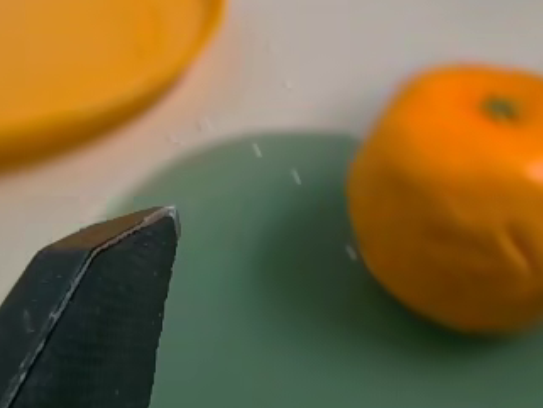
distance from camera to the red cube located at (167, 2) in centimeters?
no red cube in this image
